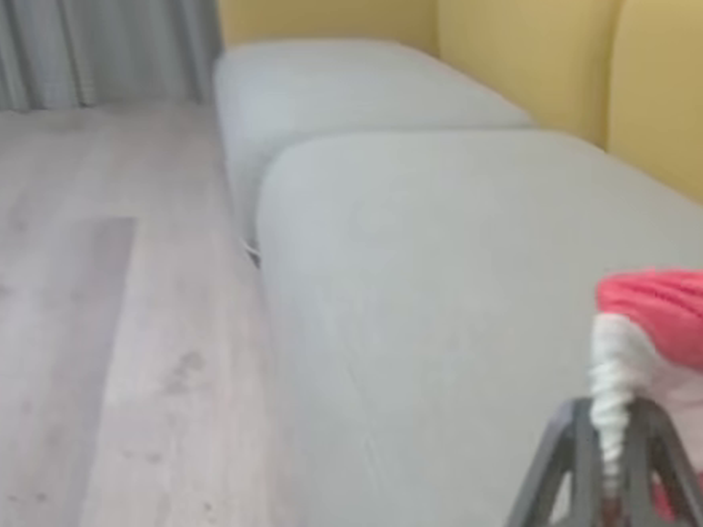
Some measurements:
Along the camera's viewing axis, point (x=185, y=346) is 57 inches out.
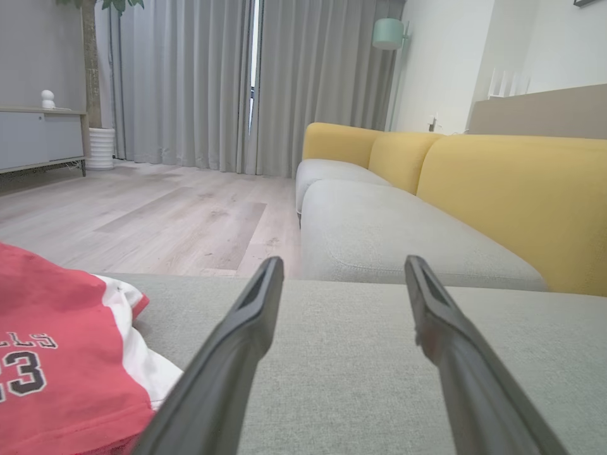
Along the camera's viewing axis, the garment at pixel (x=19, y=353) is 8 inches out.
